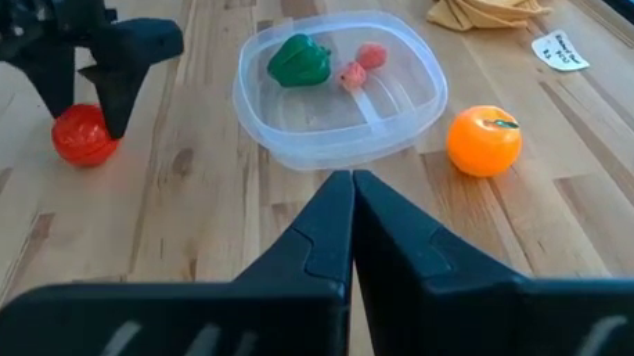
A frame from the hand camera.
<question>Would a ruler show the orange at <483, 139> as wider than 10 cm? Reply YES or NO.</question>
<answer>NO</answer>
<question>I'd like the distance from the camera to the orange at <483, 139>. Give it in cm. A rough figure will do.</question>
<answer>32</answer>
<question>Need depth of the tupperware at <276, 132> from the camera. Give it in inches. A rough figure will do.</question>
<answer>14</answer>
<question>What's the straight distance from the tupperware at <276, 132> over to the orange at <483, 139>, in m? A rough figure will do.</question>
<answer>0.16</answer>
